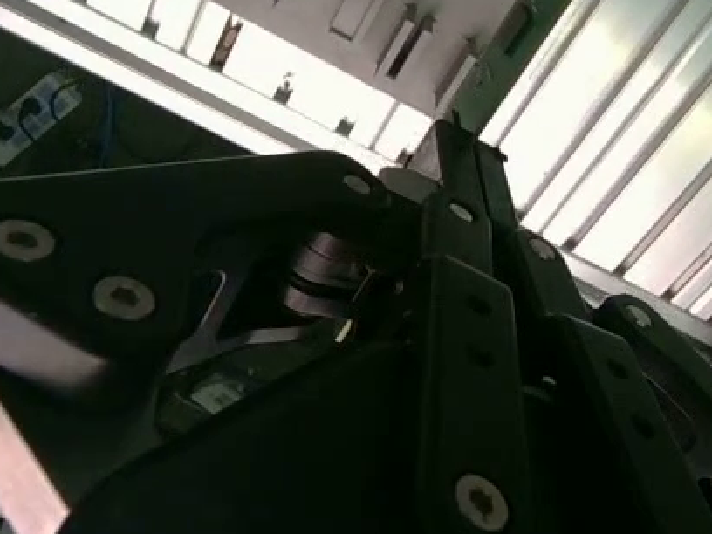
**Question:** closer to camera: the spot at pixel (365,34) or the spot at pixel (9,110)? Format: JSON
**Answer:** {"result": "spot at pixel (365,34)"}

**Question:** closer to camera: the spot at pixel (27,241) or the spot at pixel (613,119)? Format: JSON
**Answer:** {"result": "spot at pixel (27,241)"}

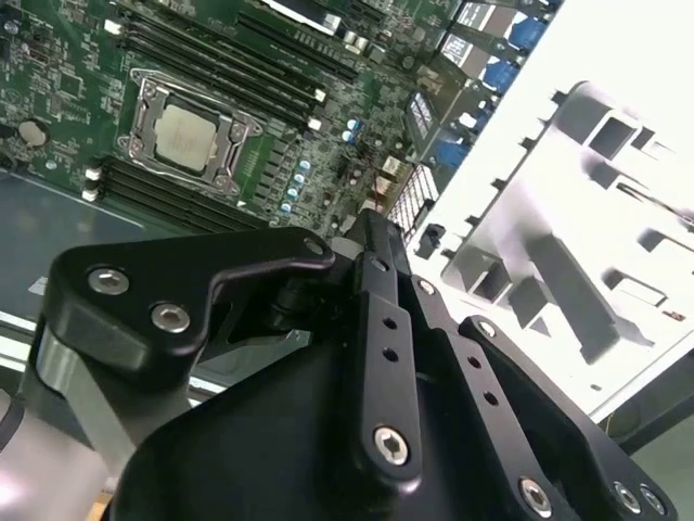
**Question:** closer to camera: the spot at pixel (311,66) or the spot at pixel (664,410)? Format: JSON
**Answer:** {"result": "spot at pixel (311,66)"}

**Question:** closer to camera: the spot at pixel (492,212) or the spot at pixel (231,64)? Format: JSON
**Answer:** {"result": "spot at pixel (231,64)"}

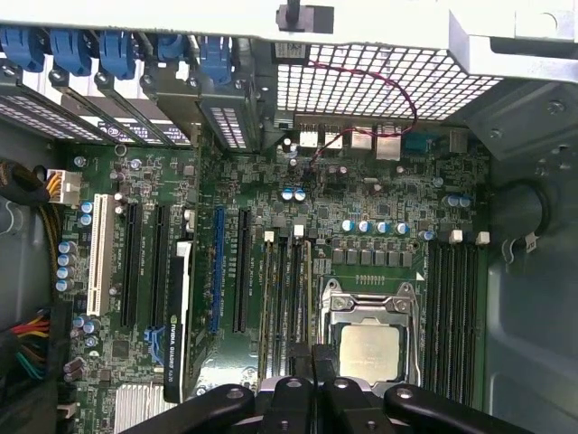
**Question:** closer to camera: the spot at pixel (345,358) or the spot at pixel (567,332)? Format: JSON
**Answer:** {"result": "spot at pixel (567,332)"}

